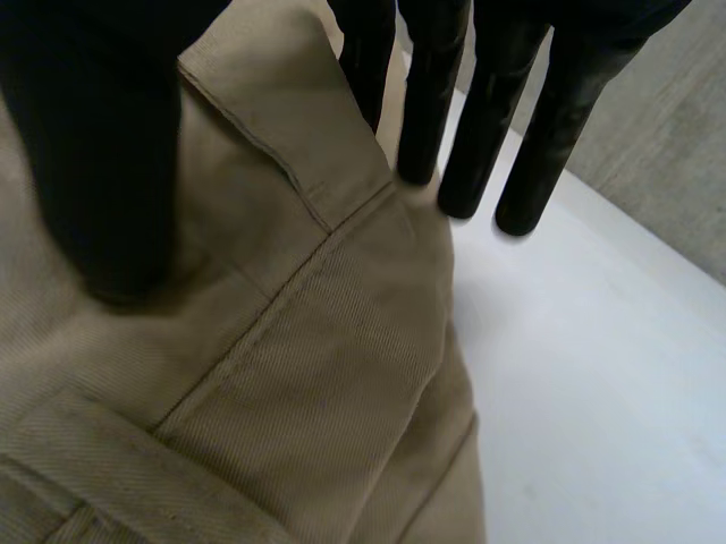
proximity winner the spot at pixel <653, 235> vs the spot at pixel <517, 281>	spot at pixel <517, 281>
proximity winner the spot at pixel <701, 427> vs the spot at pixel <585, 410>	spot at pixel <585, 410>
proximity winner the spot at pixel <564, 519> vs the spot at pixel <707, 35>	spot at pixel <564, 519>
distance from the spot at pixel <564, 519> to the spot at pixel <683, 308> (inches)	10.7
the spot at pixel <683, 308> range from camera (inches)	12.9
true distance the spot at pixel <701, 427> to the spot at pixel <707, 35> (inches)	16.9
distance the spot at pixel <585, 410> to the spot at pixel <517, 281> (inches)	3.0
